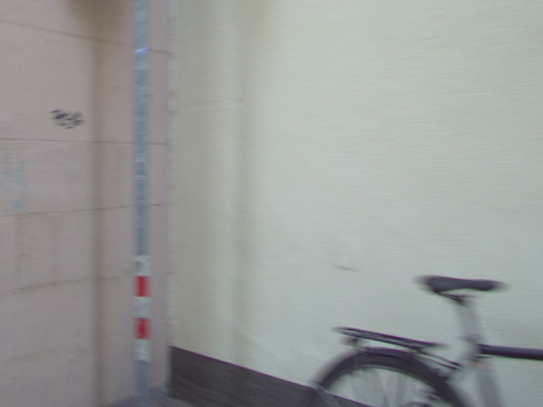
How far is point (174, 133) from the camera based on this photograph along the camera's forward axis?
338 centimetres

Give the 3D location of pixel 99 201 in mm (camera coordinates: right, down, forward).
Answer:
(-910, -8, 2990)

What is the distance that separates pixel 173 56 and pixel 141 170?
0.68 m

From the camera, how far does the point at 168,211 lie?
3.41m

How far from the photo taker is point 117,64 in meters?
3.03

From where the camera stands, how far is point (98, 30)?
2908mm

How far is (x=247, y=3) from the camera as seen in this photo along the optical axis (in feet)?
10.1

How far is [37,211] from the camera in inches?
627

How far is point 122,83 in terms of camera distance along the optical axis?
3071 mm

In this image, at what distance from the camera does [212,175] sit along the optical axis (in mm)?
3286

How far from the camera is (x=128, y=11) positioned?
10.0 ft

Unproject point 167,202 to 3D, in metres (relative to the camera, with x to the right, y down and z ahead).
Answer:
(-0.62, 0.00, 3.39)

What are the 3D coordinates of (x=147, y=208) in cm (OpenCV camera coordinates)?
(-72, 3, 329)
